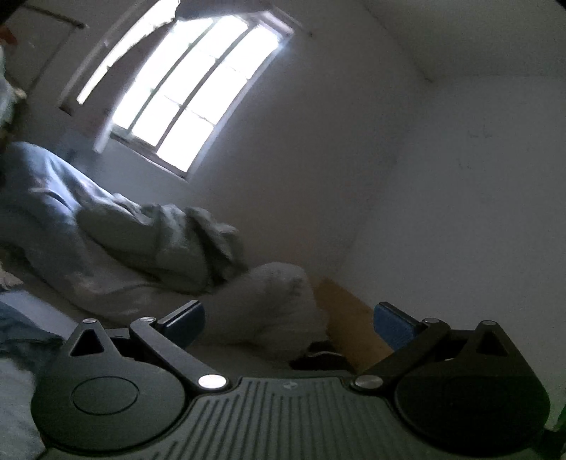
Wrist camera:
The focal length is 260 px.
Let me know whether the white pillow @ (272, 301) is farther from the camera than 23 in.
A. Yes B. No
A
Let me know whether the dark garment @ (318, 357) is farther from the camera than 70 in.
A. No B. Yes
A
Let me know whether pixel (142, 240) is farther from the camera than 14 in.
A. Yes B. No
A
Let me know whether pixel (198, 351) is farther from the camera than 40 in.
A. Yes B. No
B
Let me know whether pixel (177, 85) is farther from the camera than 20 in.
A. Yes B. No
A
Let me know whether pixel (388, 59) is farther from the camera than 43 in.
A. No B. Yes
B
